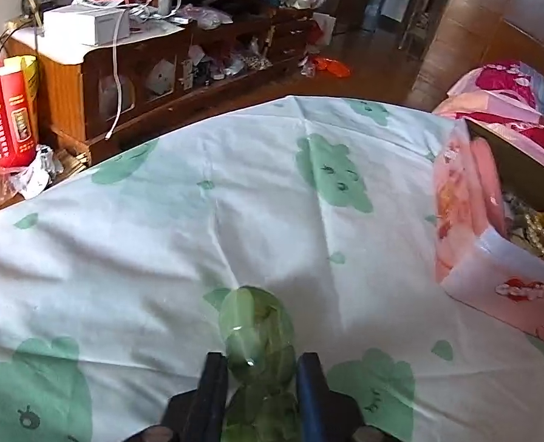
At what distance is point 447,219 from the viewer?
0.216 m

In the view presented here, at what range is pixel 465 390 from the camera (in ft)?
0.480

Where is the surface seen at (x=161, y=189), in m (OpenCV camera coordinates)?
(-0.055, -0.017, 0.182)

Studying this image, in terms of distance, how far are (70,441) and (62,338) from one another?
0.038 m

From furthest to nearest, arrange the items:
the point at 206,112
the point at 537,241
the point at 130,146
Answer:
the point at 206,112 > the point at 130,146 > the point at 537,241

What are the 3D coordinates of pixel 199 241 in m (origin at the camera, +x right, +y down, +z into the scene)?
(-0.032, 0.009, 0.164)

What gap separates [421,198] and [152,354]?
201 millimetres

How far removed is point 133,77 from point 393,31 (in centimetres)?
404.2

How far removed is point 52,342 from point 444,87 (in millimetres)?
3328

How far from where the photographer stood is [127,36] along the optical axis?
2.921ft

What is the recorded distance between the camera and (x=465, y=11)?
7.731 ft

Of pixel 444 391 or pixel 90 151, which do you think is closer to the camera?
pixel 444 391

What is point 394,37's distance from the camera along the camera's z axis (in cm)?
389.3

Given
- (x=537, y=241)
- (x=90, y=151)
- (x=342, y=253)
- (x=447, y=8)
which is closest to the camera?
(x=342, y=253)

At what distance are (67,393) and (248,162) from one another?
154 mm

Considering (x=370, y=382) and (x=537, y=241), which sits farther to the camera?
(x=537, y=241)

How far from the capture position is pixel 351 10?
10.178 ft

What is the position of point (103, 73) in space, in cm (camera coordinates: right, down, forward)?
(-46.3, -42.9, 91.7)

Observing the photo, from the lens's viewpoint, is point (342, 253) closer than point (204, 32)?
Yes

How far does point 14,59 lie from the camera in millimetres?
911

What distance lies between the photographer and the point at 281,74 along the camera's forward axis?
1896 mm

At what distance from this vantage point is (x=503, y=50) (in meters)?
2.337

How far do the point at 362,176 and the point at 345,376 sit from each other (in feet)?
0.451
